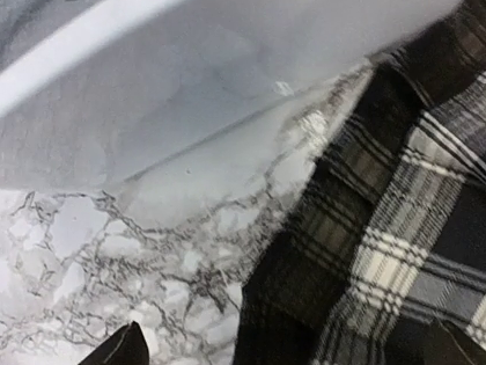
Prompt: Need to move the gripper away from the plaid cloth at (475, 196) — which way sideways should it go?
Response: left

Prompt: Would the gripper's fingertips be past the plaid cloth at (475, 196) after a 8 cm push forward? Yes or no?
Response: no

